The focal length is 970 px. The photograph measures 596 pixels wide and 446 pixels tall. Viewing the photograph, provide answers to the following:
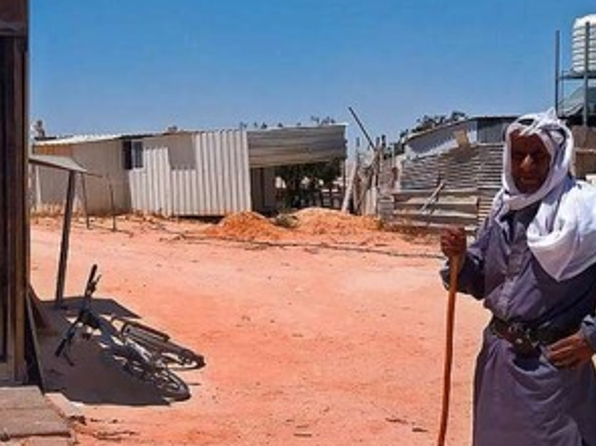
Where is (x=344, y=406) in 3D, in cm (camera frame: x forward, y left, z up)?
(788, -38, -151)

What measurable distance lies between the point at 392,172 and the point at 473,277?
2321 cm

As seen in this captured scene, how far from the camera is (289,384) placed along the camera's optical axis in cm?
881

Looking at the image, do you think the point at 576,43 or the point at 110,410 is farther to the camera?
the point at 576,43

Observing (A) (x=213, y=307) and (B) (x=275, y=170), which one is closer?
(A) (x=213, y=307)

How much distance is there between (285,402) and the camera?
26.4 ft

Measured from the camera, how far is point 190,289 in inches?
523

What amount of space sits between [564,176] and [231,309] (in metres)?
8.99

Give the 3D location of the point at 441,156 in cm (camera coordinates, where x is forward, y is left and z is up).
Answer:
(2310, -338, 156)

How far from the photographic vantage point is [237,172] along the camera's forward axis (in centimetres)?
2658

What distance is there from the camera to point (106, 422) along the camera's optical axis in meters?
6.92

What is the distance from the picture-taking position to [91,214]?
2792 cm

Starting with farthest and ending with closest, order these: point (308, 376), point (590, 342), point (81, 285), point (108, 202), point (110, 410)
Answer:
point (108, 202) > point (81, 285) > point (308, 376) > point (110, 410) > point (590, 342)

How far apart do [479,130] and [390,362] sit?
13.5m

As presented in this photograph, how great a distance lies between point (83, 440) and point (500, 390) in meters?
3.60

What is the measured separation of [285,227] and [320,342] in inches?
544

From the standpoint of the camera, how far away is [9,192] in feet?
24.5

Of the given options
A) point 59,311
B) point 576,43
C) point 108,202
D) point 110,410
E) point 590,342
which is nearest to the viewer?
point 590,342

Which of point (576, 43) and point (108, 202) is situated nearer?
point (576, 43)

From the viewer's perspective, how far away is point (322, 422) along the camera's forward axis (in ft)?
23.9

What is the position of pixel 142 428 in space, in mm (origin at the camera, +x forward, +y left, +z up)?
(6863, 1118, -1480)

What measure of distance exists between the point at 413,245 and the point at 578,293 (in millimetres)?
17694

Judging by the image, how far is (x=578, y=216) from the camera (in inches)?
129
